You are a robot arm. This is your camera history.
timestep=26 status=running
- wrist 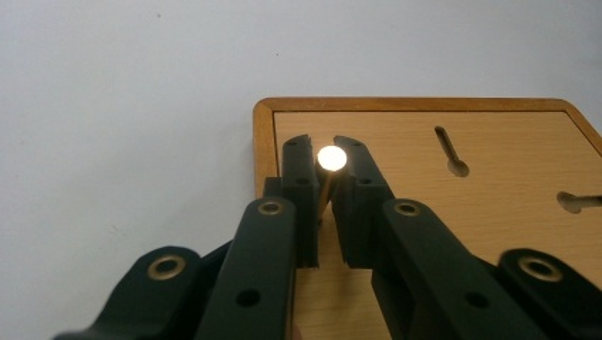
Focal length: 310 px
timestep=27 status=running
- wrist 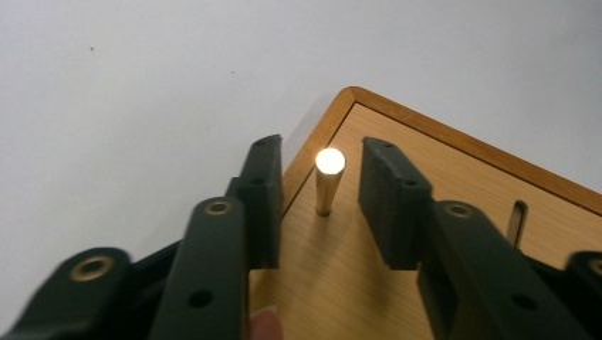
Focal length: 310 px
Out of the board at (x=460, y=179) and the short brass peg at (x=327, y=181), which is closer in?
The short brass peg
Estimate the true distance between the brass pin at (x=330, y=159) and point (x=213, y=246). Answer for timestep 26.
~2.5 inches
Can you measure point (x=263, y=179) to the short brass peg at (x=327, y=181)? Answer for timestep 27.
~0.7 inches
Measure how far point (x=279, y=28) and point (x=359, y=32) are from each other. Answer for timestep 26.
~2.2 inches
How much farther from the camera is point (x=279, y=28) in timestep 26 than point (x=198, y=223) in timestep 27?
5.5 inches
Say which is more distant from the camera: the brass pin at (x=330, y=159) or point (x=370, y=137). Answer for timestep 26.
Point (x=370, y=137)
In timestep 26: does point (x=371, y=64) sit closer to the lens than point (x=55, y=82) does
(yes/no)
No
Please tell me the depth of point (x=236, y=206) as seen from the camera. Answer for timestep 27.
~3.0 inches
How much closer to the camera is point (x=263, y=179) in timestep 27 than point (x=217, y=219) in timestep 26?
1.9 inches
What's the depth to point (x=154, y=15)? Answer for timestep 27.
~7.6 inches
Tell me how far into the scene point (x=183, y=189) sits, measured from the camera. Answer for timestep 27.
~5.6 inches
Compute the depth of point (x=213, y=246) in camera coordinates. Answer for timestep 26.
~4.9 inches
